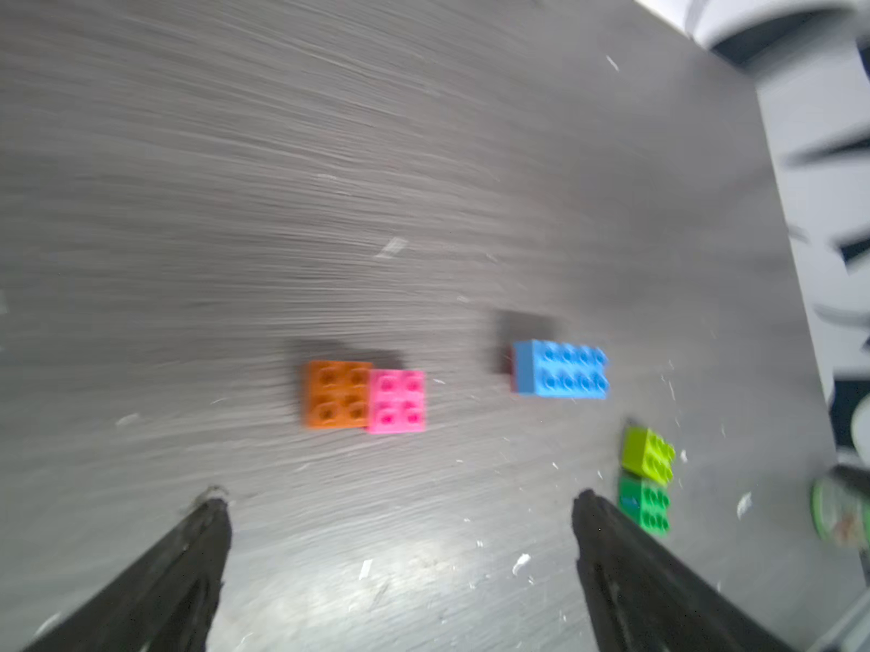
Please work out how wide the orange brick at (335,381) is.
around 3.2 cm
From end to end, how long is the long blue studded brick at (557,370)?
around 6.1 cm
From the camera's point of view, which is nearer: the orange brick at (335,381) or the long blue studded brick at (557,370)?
the orange brick
